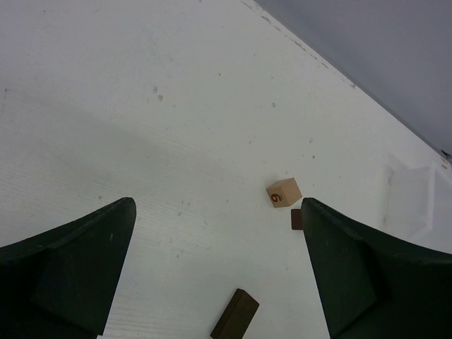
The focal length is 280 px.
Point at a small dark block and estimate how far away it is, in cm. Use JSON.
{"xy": [233, 324], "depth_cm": 30.4}
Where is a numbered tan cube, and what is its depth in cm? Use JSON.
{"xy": [284, 193], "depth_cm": 36.4}
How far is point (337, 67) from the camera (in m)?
0.554
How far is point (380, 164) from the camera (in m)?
0.557
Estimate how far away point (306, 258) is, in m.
0.400
